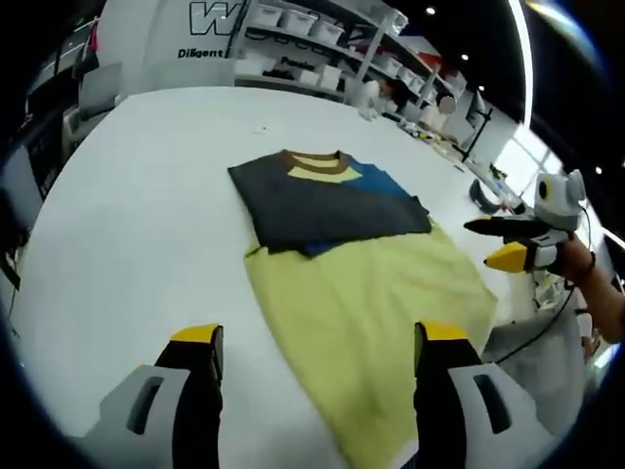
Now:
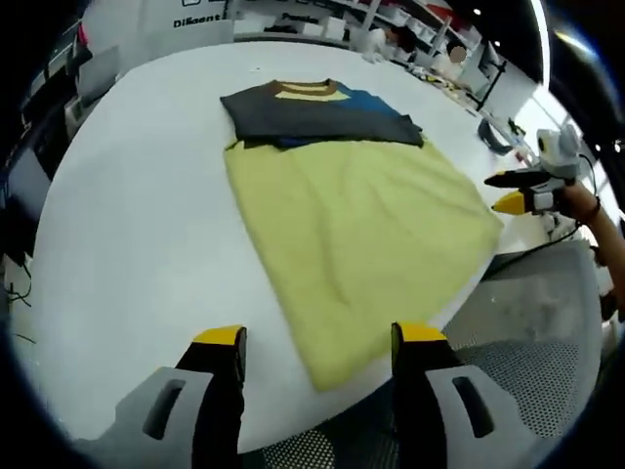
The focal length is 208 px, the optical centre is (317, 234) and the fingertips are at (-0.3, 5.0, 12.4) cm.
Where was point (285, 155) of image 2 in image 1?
[312, 265]
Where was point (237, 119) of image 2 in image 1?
[254, 209]
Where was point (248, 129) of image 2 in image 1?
[269, 228]
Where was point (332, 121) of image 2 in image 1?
[350, 214]
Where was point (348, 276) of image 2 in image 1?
[381, 386]
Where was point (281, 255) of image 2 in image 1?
[323, 384]
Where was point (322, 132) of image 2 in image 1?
[344, 232]
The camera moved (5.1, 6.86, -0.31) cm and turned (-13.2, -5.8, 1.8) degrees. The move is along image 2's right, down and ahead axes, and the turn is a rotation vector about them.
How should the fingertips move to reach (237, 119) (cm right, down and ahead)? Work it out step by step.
In image 1: (254, 209)
Lens distortion: too large to triangulate
Estimated depth ~ 21.9 cm
Right of the camera ~ -10.0 cm
Down from the camera ~ -14.5 cm
From the fingertips = (right, down, depth) - fingertips = (-10.0, -14.5, 21.9) - (-0.3, 5.0, 12.4) = (-9.7, -19.5, 9.5) cm
Between the fingers? no
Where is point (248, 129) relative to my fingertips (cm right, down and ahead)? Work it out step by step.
In image 1: (269, 228)
Lens distortion: too large to triangulate
Estimated depth ~ 20.7 cm
Right of the camera ~ -7.9 cm
Down from the camera ~ -12.0 cm
From the fingertips = (right, down, depth) - fingertips = (-7.9, -12.0, 20.7) - (-0.3, 5.0, 12.4) = (-7.6, -17.0, 8.3) cm
Between the fingers? no
